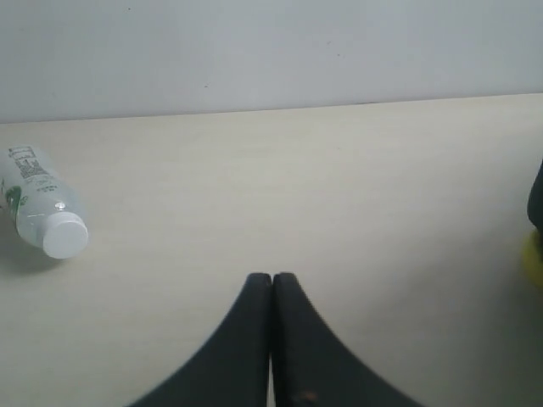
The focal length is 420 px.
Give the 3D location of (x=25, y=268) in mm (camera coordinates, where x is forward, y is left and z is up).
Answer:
(401, 232, -77)

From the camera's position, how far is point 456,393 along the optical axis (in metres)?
0.276

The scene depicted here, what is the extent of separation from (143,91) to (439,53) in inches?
18.29

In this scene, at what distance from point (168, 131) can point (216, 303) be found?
1.186 ft

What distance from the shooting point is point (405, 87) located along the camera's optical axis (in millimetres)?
670

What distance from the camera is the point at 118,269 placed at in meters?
0.392

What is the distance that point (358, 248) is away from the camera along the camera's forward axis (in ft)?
1.299

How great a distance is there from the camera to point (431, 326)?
32.0 cm

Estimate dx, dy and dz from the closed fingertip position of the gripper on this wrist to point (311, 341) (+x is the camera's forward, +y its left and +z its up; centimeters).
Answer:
(-3.9, -0.6, 0.4)

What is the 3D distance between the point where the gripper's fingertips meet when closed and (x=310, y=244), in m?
0.287

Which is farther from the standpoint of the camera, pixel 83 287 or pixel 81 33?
pixel 81 33

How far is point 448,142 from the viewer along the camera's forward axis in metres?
0.556

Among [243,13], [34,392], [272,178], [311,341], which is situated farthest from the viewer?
[243,13]

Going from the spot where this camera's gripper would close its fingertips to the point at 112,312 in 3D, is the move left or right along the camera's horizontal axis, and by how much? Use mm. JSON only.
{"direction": "left", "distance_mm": 133}

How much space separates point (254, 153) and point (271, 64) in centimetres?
16.9

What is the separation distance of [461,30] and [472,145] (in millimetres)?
190

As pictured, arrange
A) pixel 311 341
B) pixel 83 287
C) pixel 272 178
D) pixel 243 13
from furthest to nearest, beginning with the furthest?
pixel 243 13
pixel 272 178
pixel 83 287
pixel 311 341

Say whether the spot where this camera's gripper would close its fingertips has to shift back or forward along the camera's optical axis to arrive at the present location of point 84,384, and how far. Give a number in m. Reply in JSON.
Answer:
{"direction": "forward", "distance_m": 0.177}

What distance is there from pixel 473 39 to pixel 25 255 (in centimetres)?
64.7

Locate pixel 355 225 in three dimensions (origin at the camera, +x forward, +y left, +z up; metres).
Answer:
(0.422, -0.086, -0.039)

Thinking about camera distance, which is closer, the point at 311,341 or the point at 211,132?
the point at 311,341

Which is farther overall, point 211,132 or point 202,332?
point 211,132

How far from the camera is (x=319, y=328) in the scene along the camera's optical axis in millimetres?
86

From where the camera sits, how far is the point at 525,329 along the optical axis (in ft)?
1.028

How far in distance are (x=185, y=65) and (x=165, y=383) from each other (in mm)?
633

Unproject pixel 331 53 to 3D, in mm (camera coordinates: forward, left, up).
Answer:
(638, -93, 203)

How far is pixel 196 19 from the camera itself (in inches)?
23.97
